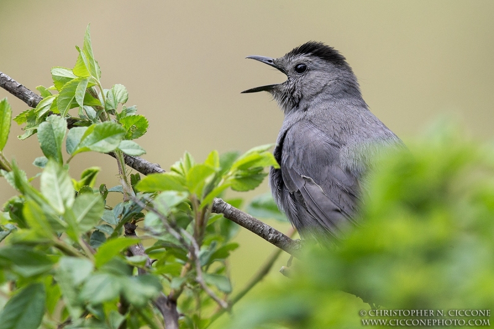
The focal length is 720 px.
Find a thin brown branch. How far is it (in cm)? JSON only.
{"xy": [255, 226], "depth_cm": 29.8}
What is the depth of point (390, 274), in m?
0.18
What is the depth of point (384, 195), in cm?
18.6
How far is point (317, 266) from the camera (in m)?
0.18
